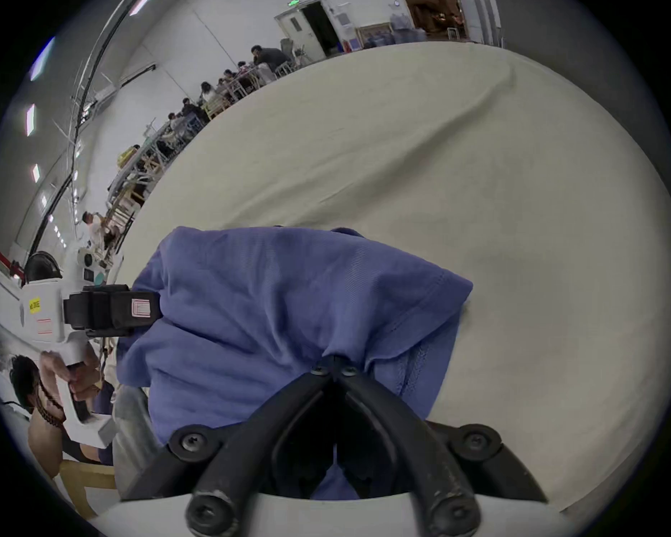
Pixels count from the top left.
Q1. How far is the surface at (237, 128) to the surface at (257, 143)? Answer in a sentence.
A1. The distance is about 29 centimeters.

Q2. distance camera the surface at (257, 143)
Tell me briefly.
A2. Roughly 33 centimeters.

Q3. How far is the surface at (251, 201) from where the picture was taken? Tell me briefly.
A3. Somewhere near 23 centimeters.

Q4. How much greater is the camera distance to the surface at (376, 96) than to the surface at (400, 124)? Answer in a sentence.
A4. Depth difference is 6 centimeters.

Q5. Given the surface at (252, 118) and the surface at (177, 142), return the one closer to the camera. Answer in a sentence.
A5. The surface at (252, 118) sits closer.

Q6. depth of the surface at (237, 128)
Tell me briefly.
A6. 49 centimeters from the camera.

